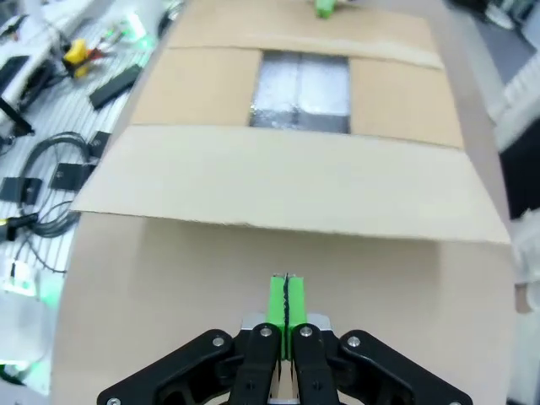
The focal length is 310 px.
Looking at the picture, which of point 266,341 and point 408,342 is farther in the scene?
point 408,342

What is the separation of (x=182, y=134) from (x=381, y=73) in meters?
0.223

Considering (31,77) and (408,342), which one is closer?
(408,342)

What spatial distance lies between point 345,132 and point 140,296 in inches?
11.67

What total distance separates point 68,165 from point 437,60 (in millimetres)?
689

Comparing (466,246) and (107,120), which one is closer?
(466,246)

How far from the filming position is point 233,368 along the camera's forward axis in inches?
3.88

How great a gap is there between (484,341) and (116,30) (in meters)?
1.000

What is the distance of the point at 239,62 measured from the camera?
313mm

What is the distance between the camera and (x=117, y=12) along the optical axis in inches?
23.99

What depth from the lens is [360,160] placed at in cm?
24.2

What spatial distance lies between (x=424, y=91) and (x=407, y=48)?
7.3 cm

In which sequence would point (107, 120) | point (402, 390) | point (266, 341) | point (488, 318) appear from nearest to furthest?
point (402, 390), point (266, 341), point (488, 318), point (107, 120)

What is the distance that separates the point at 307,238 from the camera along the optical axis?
347 millimetres

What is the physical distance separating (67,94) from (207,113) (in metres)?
0.634

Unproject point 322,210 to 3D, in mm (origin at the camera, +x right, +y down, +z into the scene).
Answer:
(34, 0, 201)

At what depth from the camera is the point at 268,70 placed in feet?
1.142

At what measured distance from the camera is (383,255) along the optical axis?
33.7 cm

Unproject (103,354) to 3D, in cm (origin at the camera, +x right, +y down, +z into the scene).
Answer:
(-20.1, 17.3, 29.9)

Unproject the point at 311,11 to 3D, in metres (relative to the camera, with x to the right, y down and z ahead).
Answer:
(0.055, -0.267, 0.348)

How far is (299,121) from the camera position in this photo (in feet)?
1.061

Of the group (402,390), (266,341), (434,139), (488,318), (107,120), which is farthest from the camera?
(107,120)

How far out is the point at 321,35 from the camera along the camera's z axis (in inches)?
12.84
